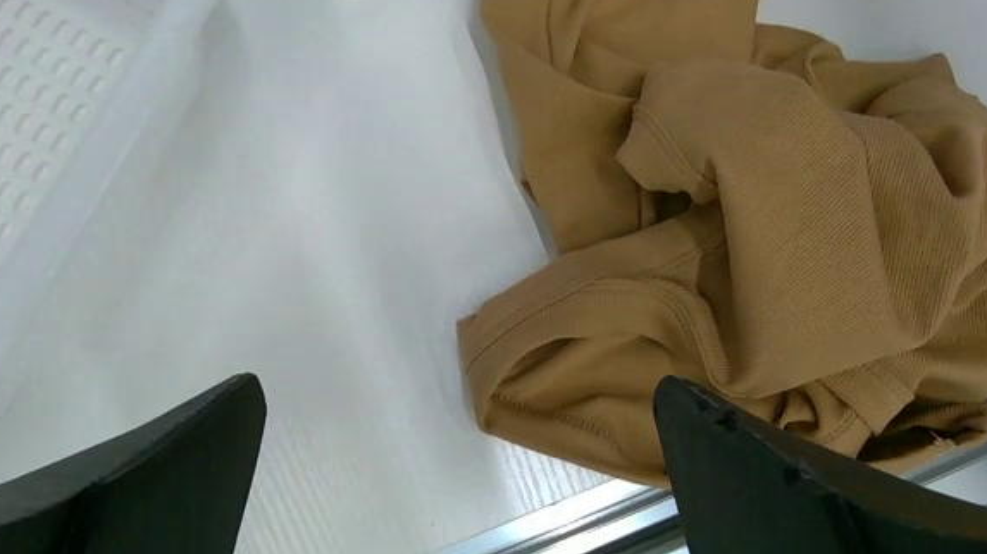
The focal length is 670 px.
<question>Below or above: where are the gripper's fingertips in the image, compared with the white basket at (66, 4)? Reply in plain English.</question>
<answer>In the image, the gripper's fingertips are below the white basket at (66, 4).</answer>
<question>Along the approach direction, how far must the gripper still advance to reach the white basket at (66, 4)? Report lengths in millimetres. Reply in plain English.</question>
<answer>Roughly 226mm ahead of the tips.</answer>
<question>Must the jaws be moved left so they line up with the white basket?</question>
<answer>Yep</answer>
